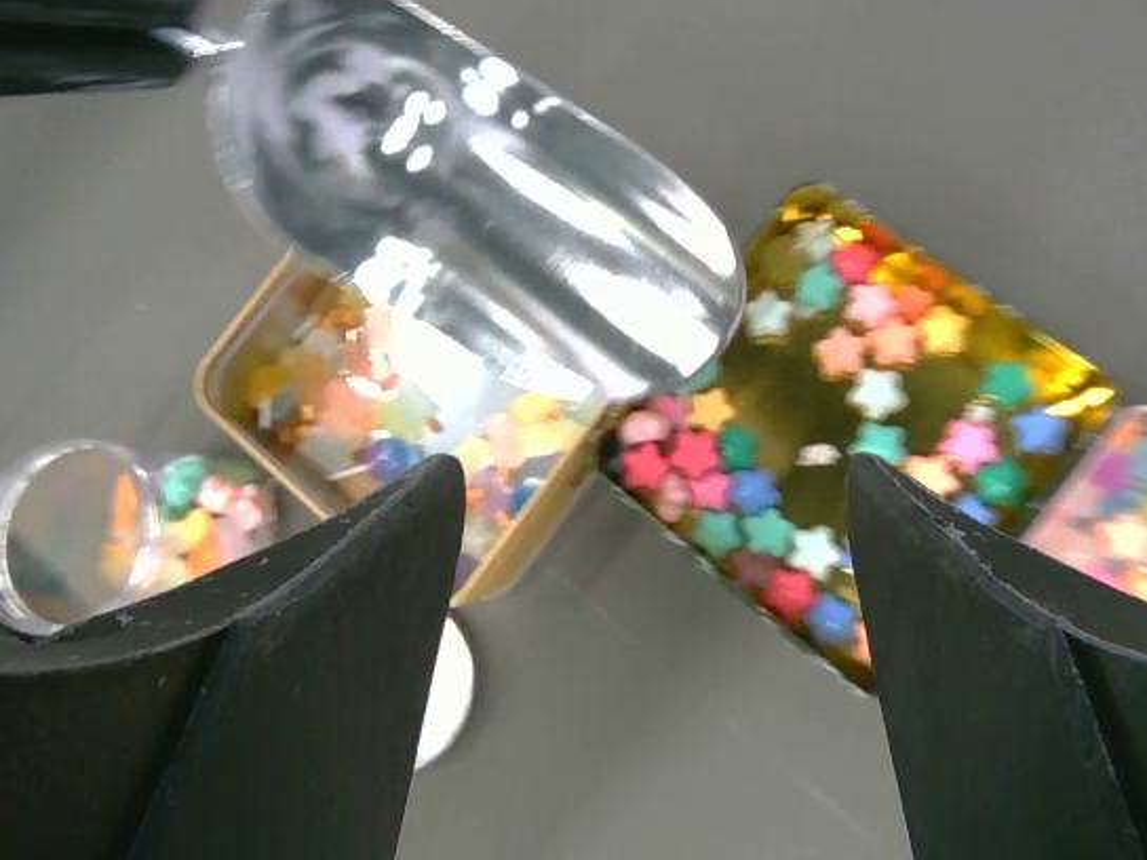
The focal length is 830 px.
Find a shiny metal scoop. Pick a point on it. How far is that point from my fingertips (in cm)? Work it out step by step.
Where the fingertips would meet: at (653, 473), depth ≈ 14.9 cm
Shiny metal scoop: at (382, 144), depth ≈ 17.7 cm
Forward = object depth − fingertip depth = 17.7 − 14.9 = 2.8 cm
Right of the fingertips ≈ -5.9 cm
Down from the fingertips ≈ -6.7 cm
Distance = √(forward² + right² + down²) = √(2.8² + (-5.9)² + (-6.7)²) = 9.4 cm
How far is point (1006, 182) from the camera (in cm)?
42.2
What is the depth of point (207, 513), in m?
0.43
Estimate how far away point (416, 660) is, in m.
0.12
